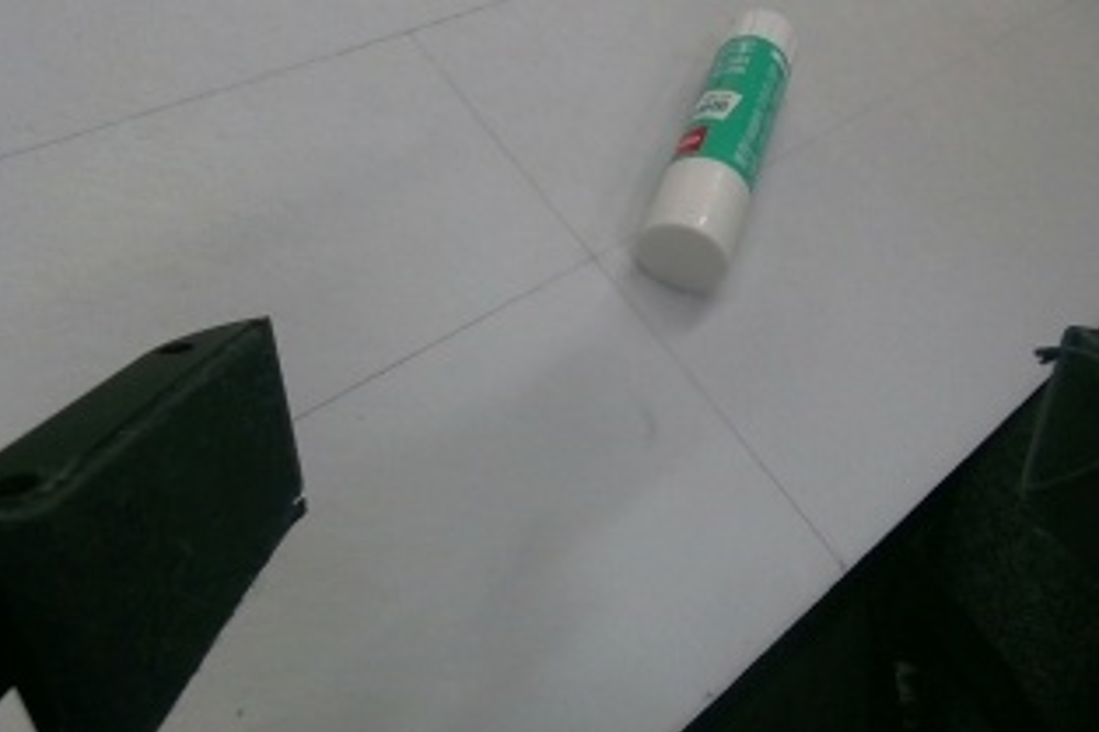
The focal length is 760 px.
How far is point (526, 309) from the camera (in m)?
0.199
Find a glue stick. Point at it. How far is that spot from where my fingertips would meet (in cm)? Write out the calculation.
Where the fingertips would meet: pixel (642, 387), depth ≈ 10.8 cm
Glue stick: pixel (698, 208), depth ≈ 19.7 cm
Ahead = object depth − fingertip depth = 19.7 − 10.8 = 8.9 cm
Right of the fingertips ≈ 1.8 cm
Down from the fingertips ≈ -5.0 cm
Distance = √(ahead² + right² + down²) = √(8.9² + 1.8² + (-5.0)²) = 10.4 cm
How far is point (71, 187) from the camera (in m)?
0.180
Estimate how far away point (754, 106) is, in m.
0.216
